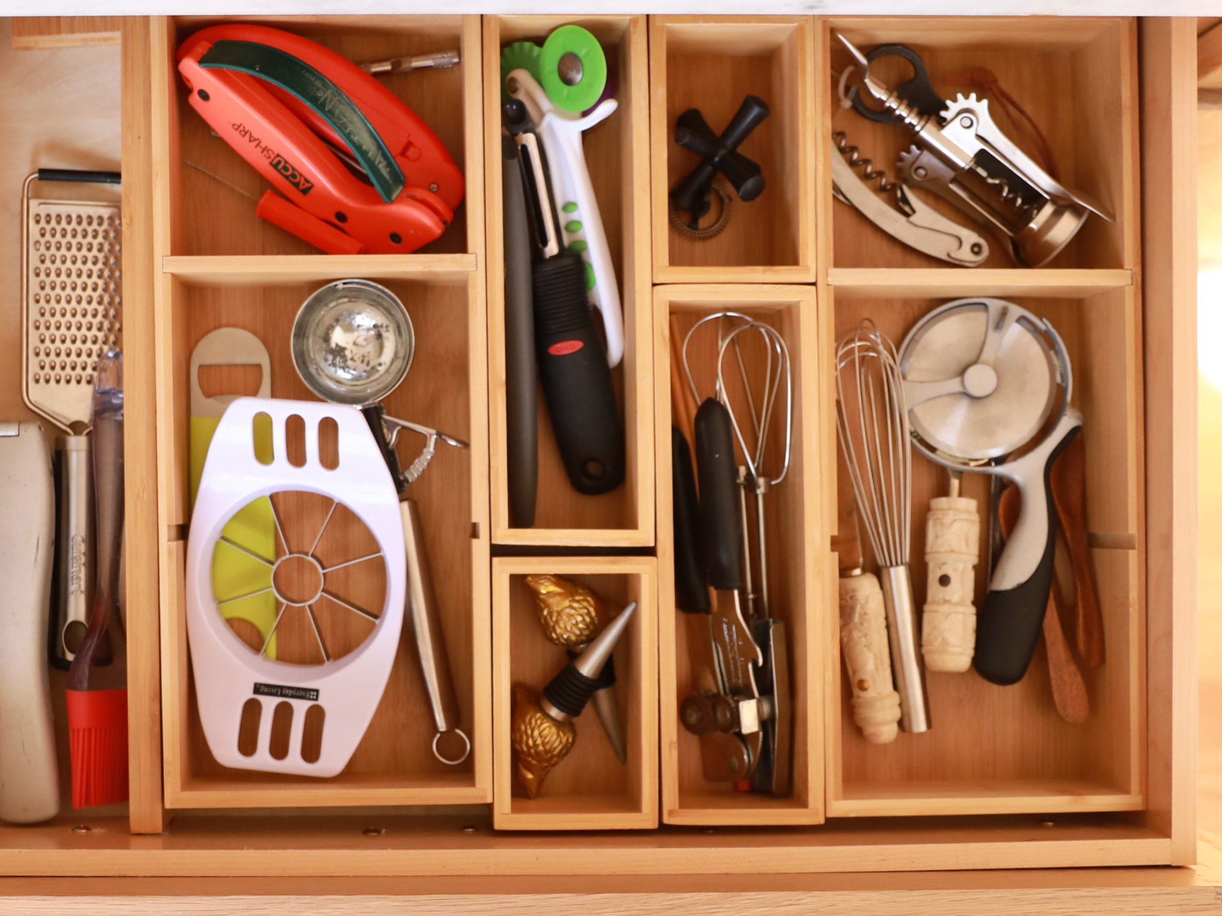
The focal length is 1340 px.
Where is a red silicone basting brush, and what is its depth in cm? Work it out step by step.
Location: (103, 625)
Edges: (89, 806), (112, 351)
Apparent size = √((112 - 89)² + (806 - 351)²) = 456 px
Physical size ≈ 22.0 cm
Depth = focal length · physical size / apparent size = 1340 · 22.0 / 456 = 64.6 cm
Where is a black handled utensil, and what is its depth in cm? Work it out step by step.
Location: (567, 333)
Edges: (515, 98), (600, 492)
Apparent size = √((600 - 515)² + (492 - 98)²) = 403 px
Physical size ≈ 20.0 cm
Depth = focal length · physical size / apparent size = 1340 · 20.0 / 403 = 66.5 cm
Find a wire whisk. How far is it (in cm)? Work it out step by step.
Location: (884, 489)
Edges: (860, 321), (916, 730)
Apparent size = √((916 - 860)² + (730 - 321)²) = 413 px
Physical size ≈ 21.4 cm
Depth = focal length · physical size / apparent size = 1340 · 21.4 / 413 = 69.4 cm
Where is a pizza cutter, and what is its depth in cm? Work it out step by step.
Location: (997, 433)
Edges: (976, 298), (1021, 677)
Apparent size = √((1021 - 976)² + (677 - 298)²) = 382 px
Physical size ≈ 19.5 cm
Depth = focal length · physical size / apparent size = 1340 · 19.5 / 382 = 68.4 cm
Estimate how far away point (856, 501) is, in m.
0.692
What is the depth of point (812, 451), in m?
0.644
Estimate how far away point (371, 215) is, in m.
0.655
